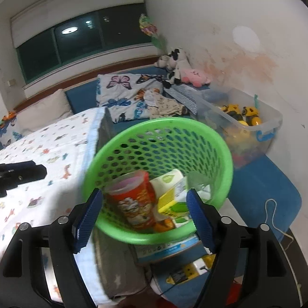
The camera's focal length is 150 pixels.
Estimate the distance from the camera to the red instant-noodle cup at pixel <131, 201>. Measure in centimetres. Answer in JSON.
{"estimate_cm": 26.1}
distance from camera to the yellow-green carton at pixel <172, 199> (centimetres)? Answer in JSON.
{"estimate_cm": 26.0}
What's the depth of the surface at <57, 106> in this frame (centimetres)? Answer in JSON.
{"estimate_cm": 103.6}
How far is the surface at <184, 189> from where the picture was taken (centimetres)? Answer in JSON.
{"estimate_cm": 23.5}
